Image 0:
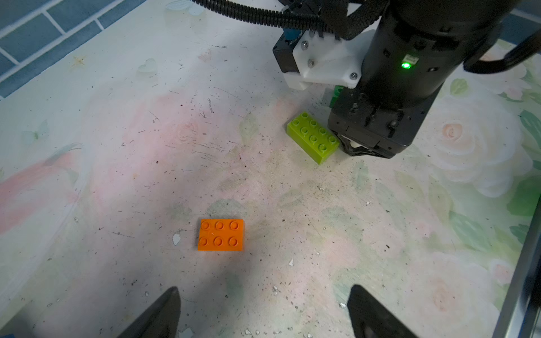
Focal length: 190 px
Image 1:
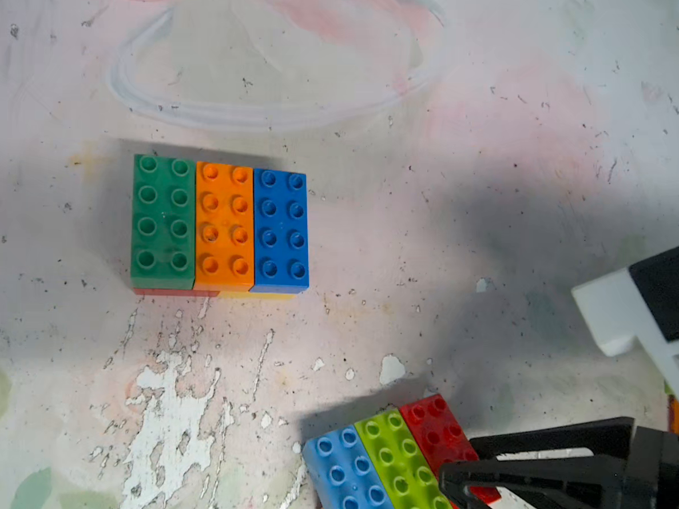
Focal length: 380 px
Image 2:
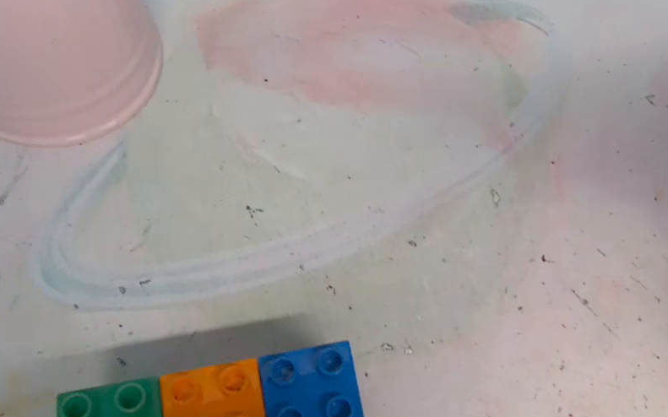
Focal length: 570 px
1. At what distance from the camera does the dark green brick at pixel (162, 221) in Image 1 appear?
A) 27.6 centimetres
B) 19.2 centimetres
B)
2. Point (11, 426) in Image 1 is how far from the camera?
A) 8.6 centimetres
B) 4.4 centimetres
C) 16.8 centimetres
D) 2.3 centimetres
C)
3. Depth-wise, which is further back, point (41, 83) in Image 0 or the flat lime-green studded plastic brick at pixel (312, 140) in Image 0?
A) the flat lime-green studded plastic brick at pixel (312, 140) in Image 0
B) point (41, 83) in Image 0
B)
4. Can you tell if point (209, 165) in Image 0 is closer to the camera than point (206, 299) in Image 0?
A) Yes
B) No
B)
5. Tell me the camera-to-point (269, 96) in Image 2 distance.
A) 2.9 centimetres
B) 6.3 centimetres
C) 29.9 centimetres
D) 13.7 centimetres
C)
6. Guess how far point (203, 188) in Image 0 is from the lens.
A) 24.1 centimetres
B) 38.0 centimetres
A)
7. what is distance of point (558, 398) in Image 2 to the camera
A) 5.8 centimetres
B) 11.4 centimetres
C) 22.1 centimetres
C)
